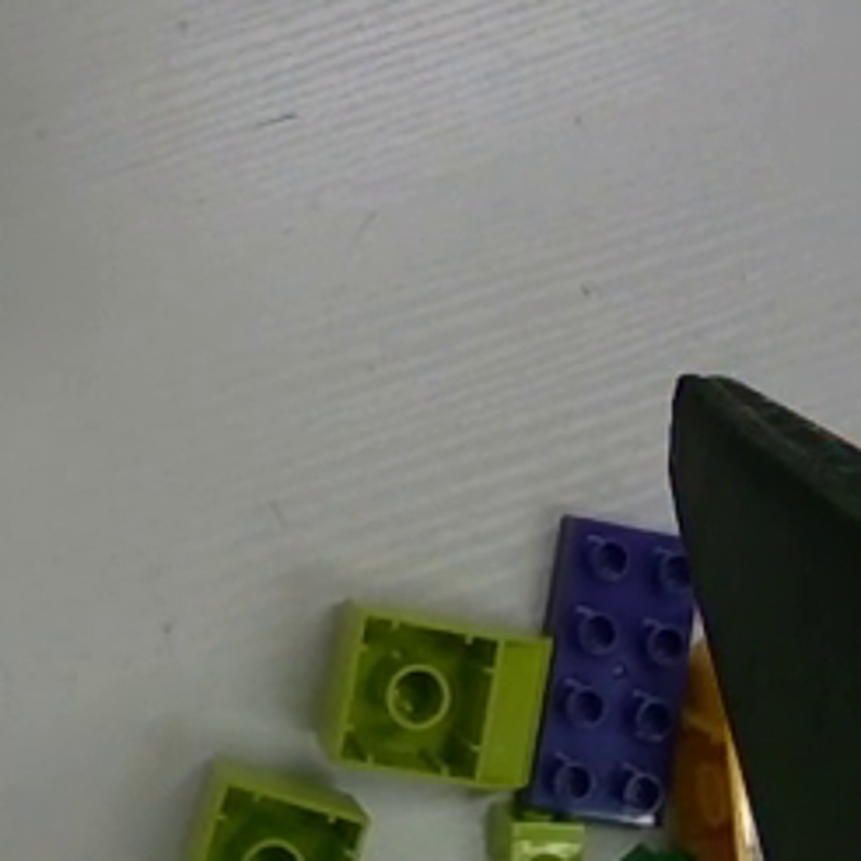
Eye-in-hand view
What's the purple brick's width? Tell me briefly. Somewhere near 3.0 centimetres.
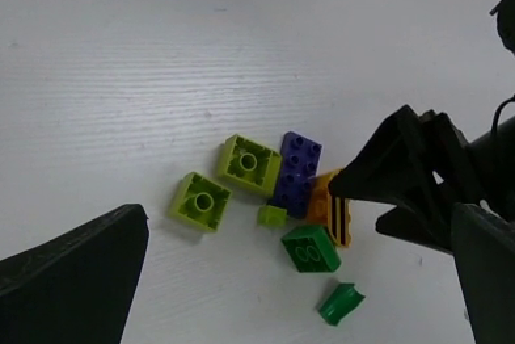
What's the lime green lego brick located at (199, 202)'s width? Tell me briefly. Somewhere near 3.5 centimetres.
